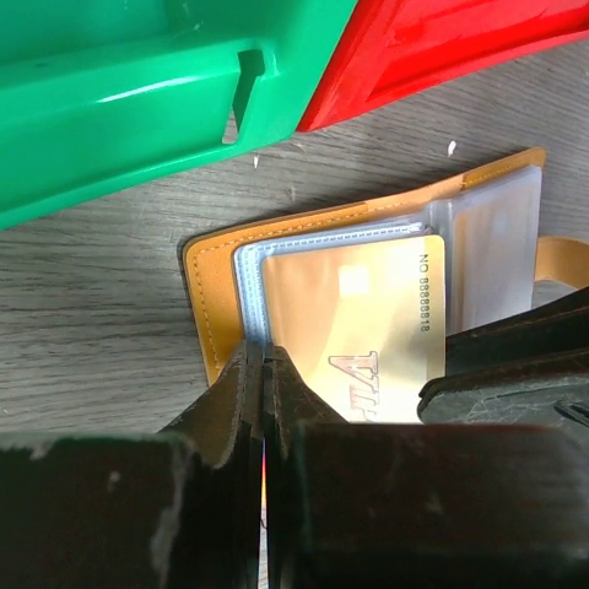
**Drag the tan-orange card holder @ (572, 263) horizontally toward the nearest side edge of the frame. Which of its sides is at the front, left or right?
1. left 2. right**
2. right

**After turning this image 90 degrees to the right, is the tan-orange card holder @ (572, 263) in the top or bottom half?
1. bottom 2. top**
1. bottom

